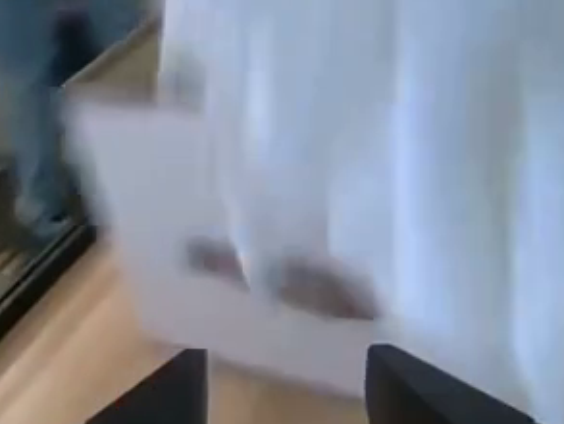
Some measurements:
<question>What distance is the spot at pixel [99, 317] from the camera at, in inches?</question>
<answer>around 19.8in</answer>
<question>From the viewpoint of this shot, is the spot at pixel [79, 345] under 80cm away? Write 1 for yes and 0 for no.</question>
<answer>1</answer>
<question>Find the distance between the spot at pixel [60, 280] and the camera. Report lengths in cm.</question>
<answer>around 54.8cm</answer>
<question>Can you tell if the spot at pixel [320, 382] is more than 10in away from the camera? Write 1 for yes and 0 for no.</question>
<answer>1</answer>
